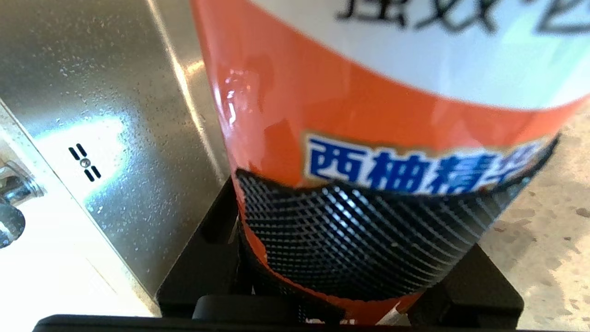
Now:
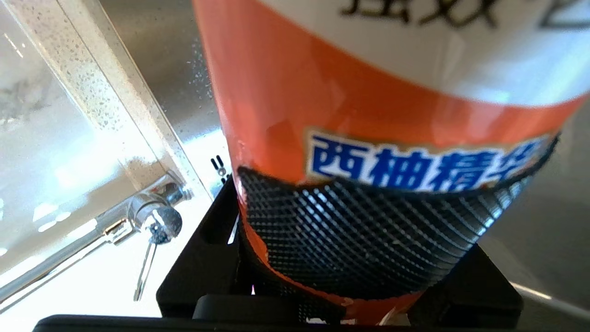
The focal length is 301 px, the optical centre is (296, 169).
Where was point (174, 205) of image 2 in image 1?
[17, 204]
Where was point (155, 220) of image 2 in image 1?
out of view
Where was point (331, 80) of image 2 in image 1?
moved
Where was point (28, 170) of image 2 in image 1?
out of view
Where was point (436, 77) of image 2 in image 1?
moved
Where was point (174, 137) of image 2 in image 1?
[12, 119]
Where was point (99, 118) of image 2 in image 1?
out of view
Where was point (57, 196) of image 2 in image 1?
out of view
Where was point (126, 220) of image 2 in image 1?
out of view
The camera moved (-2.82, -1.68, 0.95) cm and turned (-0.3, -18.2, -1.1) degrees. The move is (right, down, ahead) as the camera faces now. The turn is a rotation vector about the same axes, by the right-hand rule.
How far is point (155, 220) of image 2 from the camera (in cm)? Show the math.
Same point in image 1: out of view, so can't triangulate
Depth ~ 36.0 cm
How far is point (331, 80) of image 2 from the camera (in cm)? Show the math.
Same point in image 1: it moved, so can't triangulate
Depth ~ 4.3 cm
